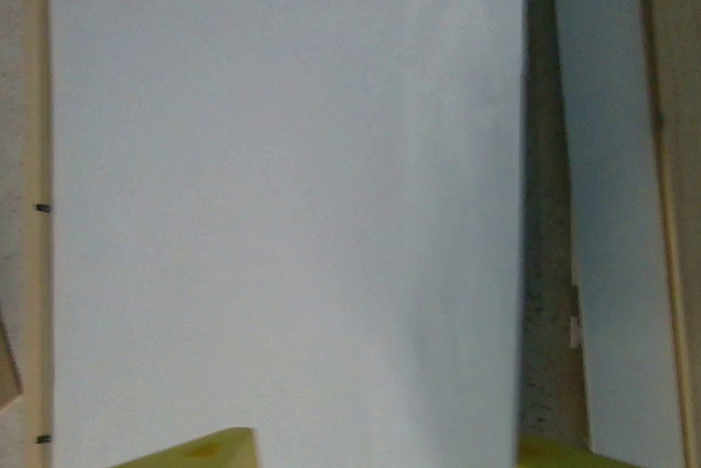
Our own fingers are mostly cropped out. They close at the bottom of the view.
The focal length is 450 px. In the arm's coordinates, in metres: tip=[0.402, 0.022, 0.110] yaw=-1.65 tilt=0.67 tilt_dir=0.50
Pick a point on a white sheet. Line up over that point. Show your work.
White sheet: pixel (290, 230)
Where the gripper would land: (462, 385)
Gap right in the picture ≈ -0.080 m
Gap up in the picture ≈ 0.071 m
Picture right, in the arm's axes = (cos(yaw), sin(yaw)) = (cos(-1.65), sin(-1.65)) = (-0.079, -0.997)
Picture up, in the arm's axes = (-sin(yaw), cos(yaw)) = (0.997, -0.079)
Move = gap right * picture right + gap up * picture up = -0.080 * (-0.079, -0.997) + 0.071 * (0.997, -0.079) = (0.077, 0.074) m
Target = tip + move = (0.402, 0.022) + (0.077, 0.074) = (0.479, 0.096) m
Length of the move = sqrt(0.077^2 + 0.074^2) = 0.107 m
Already lined up (within 0.02 m)? 0.107 >= 0.02, so no
